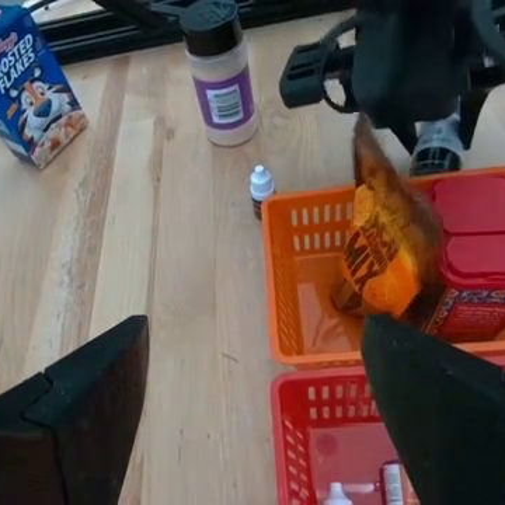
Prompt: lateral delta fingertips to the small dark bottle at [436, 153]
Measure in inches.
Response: right by 5.6 in

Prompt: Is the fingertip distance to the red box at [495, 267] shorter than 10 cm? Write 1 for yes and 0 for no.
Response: 0

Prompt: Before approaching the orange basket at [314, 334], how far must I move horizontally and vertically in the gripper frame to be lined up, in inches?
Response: right by 2.2 in; down by 3.7 in

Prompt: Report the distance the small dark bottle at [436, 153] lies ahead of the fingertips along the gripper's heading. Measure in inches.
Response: 8.7 in

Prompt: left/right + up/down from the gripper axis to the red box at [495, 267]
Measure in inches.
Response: right by 4.7 in; down by 0.9 in

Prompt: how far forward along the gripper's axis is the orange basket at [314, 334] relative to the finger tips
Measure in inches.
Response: 6.3 in

